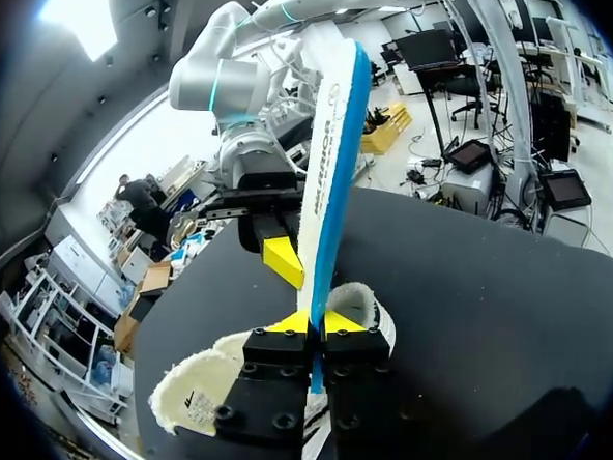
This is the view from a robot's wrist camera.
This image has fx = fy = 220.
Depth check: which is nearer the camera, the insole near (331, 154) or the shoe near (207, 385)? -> The insole.
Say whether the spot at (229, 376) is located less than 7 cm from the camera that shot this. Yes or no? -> No.
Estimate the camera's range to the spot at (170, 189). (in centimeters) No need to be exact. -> 371 cm.
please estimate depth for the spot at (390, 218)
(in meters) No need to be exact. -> 0.28 m.
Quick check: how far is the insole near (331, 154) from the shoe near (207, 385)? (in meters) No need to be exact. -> 0.16 m.
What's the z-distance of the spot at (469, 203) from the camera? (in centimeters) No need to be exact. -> 80 cm.
